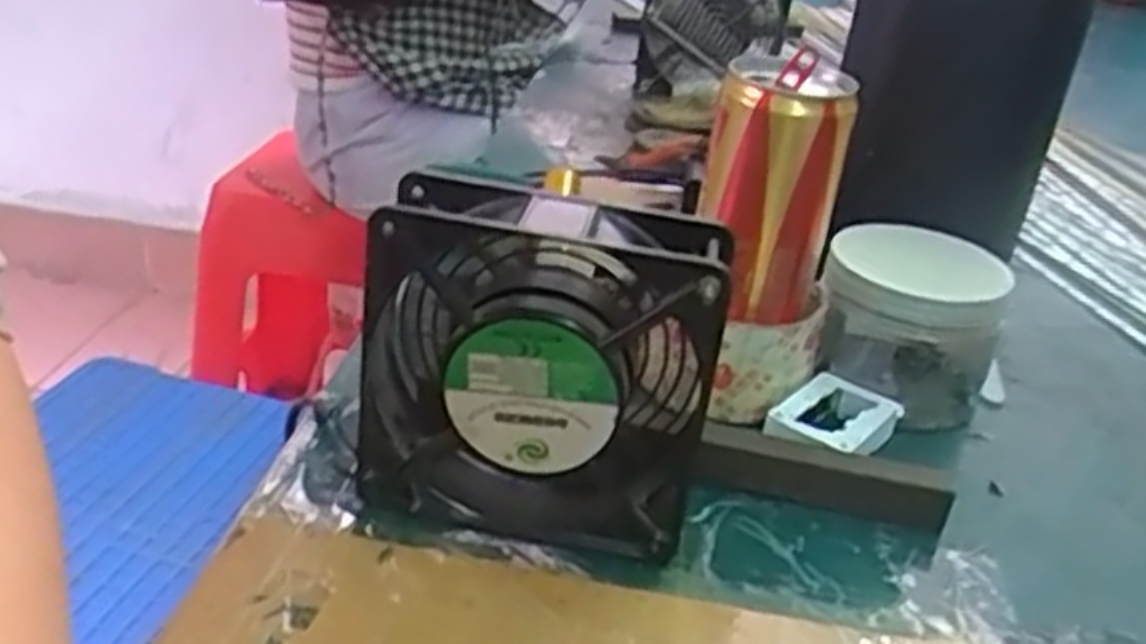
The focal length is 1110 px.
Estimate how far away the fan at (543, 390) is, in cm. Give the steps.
Edges: (363, 334), (710, 395)
Actual size ≈ 12.5 cm
Apparent size = sqrt((710 - 363)^2 + (395 - 334)^2) = 352 px
Distance from the camera = focal length * actual size / apparent size = 1110 * 12.5 / 352 = 39.4 cm
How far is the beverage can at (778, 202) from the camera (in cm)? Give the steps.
Edges: (806, 45), (736, 322)
Actual size ≈ 12.3 cm
Apparent size = sqrt((806 - 736)^2 + (322 - 45)^2) = 286 px
Distance from the camera = focal length * actual size / apparent size = 1110 * 12.3 / 286 = 47.7 cm
